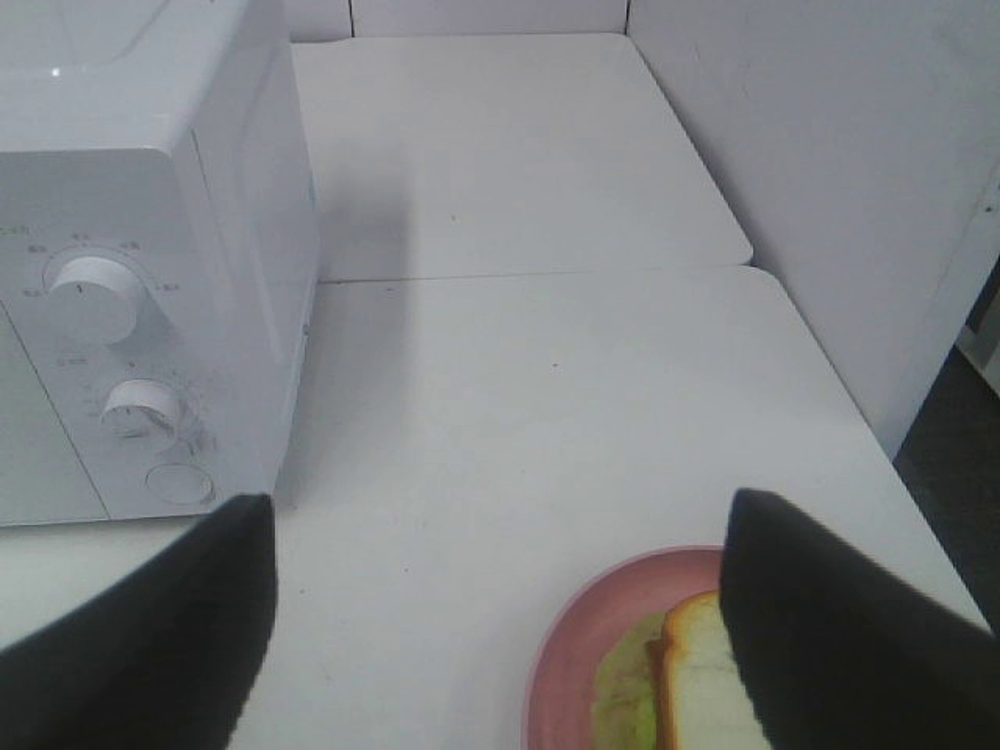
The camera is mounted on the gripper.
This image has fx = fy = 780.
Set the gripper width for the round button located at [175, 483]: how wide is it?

Something like 3.5 cm.

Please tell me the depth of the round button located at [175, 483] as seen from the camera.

Around 44.4 cm.

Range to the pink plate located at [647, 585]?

Looks like 42.3 cm.

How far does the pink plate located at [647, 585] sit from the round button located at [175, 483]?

Around 26.8 cm.

